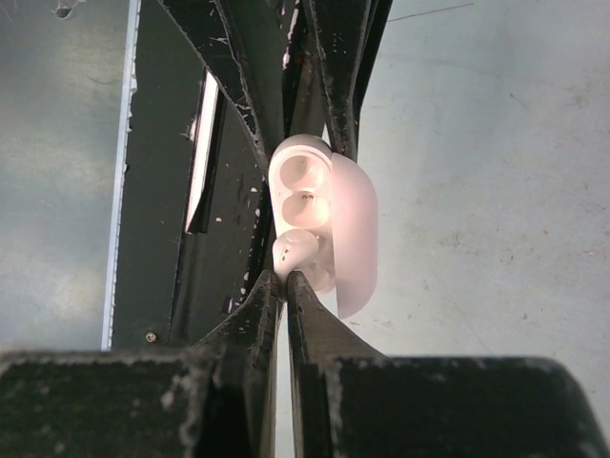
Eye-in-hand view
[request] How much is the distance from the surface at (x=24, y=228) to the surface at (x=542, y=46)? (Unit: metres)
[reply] 0.433 m
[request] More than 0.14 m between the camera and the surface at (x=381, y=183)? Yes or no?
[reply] yes
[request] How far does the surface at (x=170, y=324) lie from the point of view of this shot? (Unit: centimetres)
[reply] 35.1 cm
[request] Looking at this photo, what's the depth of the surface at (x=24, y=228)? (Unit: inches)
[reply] 14.4 in
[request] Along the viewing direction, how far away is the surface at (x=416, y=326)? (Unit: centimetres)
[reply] 30.9 cm
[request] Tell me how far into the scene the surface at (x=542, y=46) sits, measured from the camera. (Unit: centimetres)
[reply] 25.1 cm
